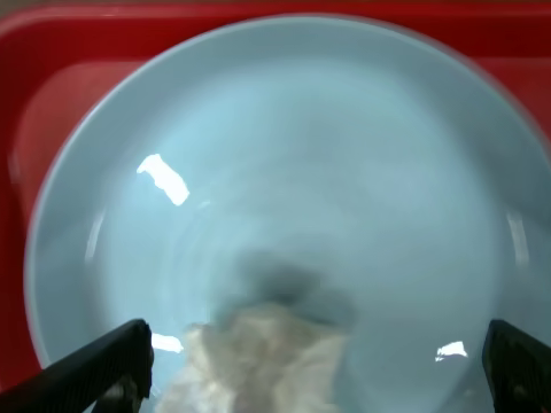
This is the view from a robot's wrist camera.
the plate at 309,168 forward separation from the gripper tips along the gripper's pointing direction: 0.058 m
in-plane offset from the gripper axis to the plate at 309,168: 0.003 m to the left, 0.025 m up
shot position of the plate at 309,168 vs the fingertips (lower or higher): higher
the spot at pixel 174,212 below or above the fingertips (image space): above
